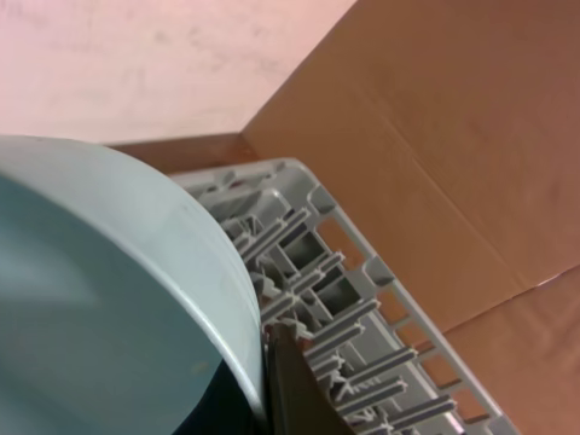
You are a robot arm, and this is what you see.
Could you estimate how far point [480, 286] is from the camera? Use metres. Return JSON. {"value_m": 0.519}
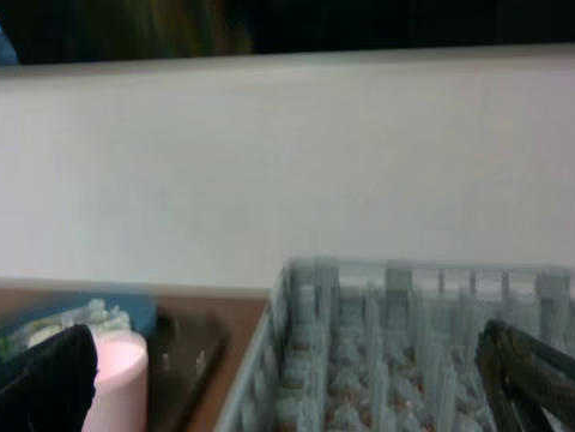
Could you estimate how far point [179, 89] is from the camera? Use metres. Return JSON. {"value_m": 0.595}
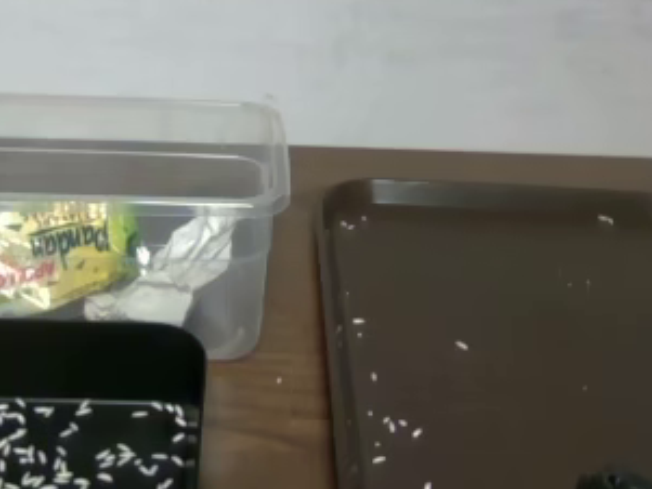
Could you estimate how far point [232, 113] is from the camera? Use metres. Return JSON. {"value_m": 0.411}
